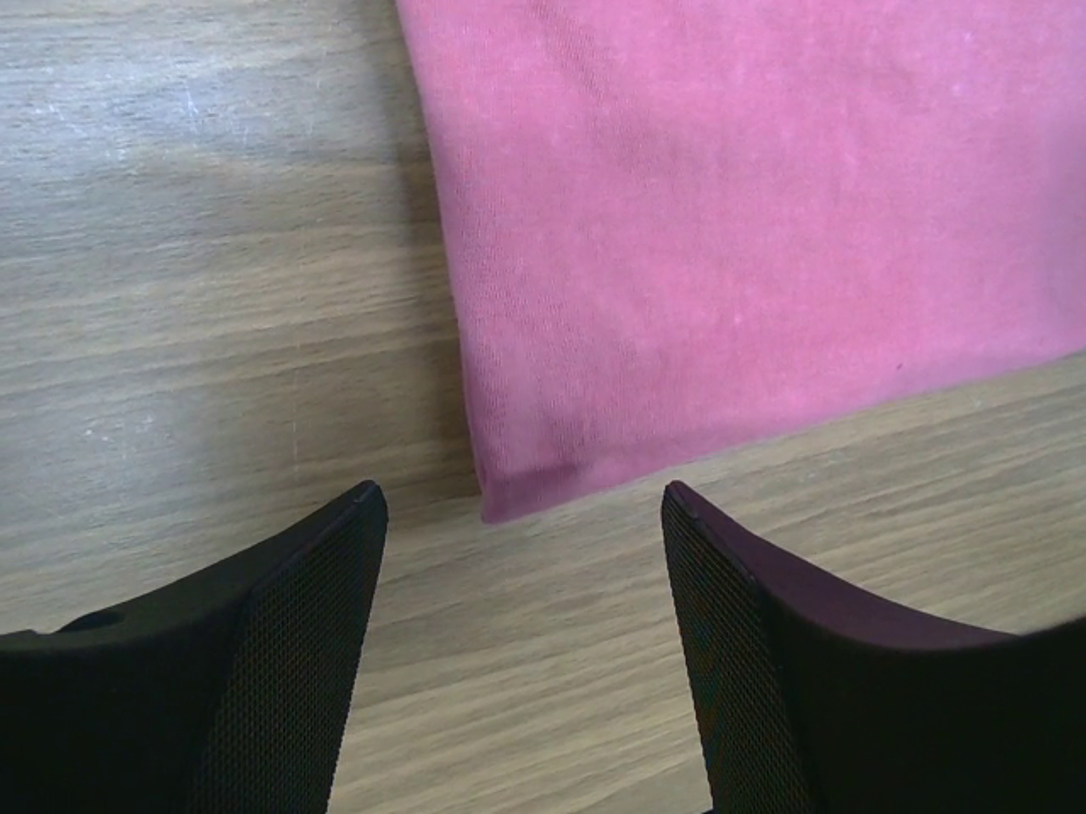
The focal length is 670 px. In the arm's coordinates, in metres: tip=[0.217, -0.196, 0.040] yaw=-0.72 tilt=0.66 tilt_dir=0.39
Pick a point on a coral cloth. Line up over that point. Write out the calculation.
Coral cloth: at (737, 221)
Spot straight below the gripper: (497, 469)
Offset right in the image ~ 0.069 m
Offset up in the image ~ 0.059 m
Image right, in the arm's axes = (cos(yaw), sin(yaw)) = (cos(-0.72), sin(-0.72)) = (0.752, -0.659)
Image up, in the arm's axes = (-sin(yaw), cos(yaw)) = (0.659, 0.752)
Move = offset right * image right + offset up * image up = 0.069 * (0.752, -0.659) + 0.059 * (0.659, 0.752) = (0.091, -0.001) m
Target = tip + move = (0.217, -0.196) + (0.091, -0.001) = (0.308, -0.197) m
Distance to move = sqrt(0.091**2 + (-0.001)**2) = 0.091 m
Lined up already (within 0.02 m)? 0.091 >= 0.02, so no
